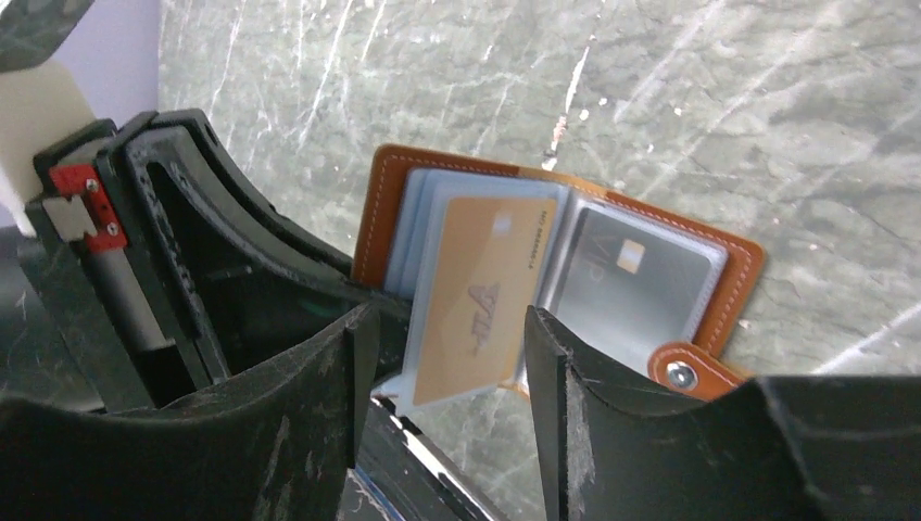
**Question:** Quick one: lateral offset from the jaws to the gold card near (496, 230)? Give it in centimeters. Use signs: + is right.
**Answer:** 1.6

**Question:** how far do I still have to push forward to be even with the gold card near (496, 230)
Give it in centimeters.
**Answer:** 3.9

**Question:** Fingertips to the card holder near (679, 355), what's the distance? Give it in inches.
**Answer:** 3.2

